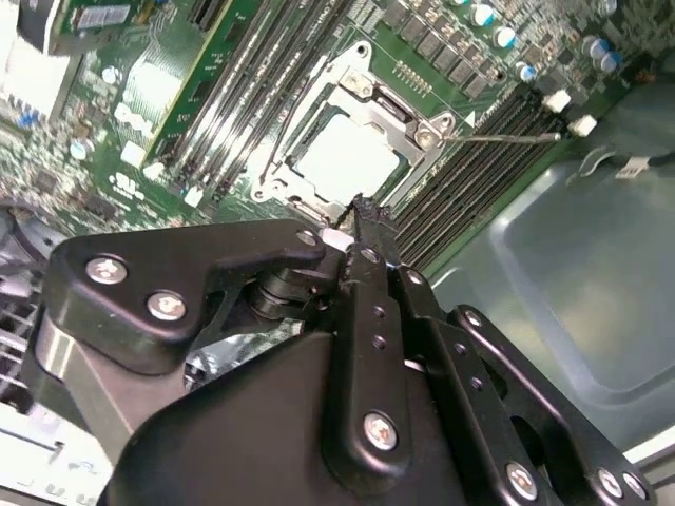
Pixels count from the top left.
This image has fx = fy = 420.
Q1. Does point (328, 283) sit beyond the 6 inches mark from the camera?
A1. No.

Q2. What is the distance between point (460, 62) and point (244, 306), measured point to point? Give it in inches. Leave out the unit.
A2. 6.3

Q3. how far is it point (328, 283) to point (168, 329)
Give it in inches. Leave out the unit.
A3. 2.1

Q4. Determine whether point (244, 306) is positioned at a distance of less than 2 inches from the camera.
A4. No.

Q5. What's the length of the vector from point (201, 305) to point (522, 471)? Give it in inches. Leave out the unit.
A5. 2.4

